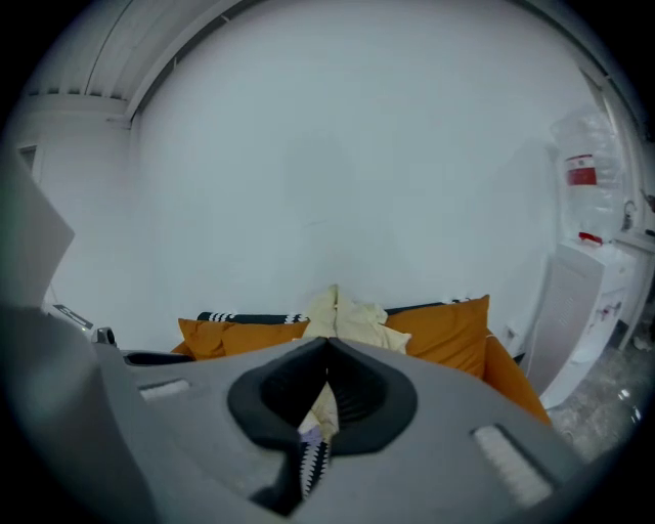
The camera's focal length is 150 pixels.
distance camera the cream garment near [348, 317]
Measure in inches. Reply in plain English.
The camera is 16.8 inches from the cream garment near [348, 317].
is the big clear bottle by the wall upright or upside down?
it's upside down, sitting on top of the white dispenser.
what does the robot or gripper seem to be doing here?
it looks like it's reaching for or handling the cream cloth on the sofa.
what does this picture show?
a fisheye view over a grey gripper with black pads, facing an orange sofa with cushions and a cream cloth against a white wall, with a water dispenser off to the right.
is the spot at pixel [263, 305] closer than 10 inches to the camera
Nope.
